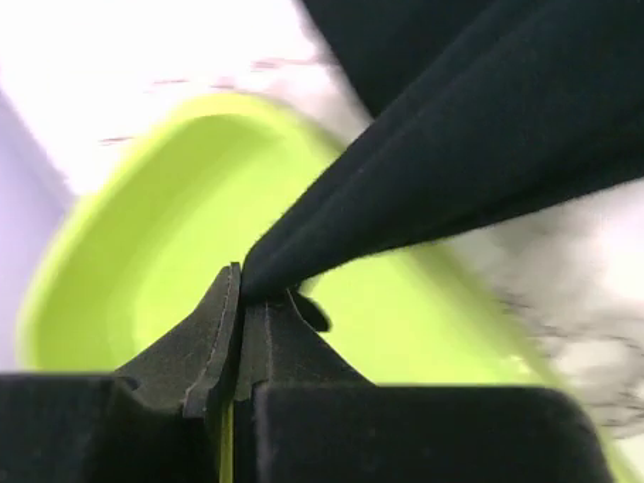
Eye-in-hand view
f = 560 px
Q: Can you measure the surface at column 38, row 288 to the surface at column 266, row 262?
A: 8.9 inches
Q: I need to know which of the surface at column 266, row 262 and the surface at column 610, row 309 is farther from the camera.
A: the surface at column 610, row 309
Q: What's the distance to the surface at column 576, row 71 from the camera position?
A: 7.5 inches
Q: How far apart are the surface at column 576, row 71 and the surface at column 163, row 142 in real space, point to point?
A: 6.4 inches
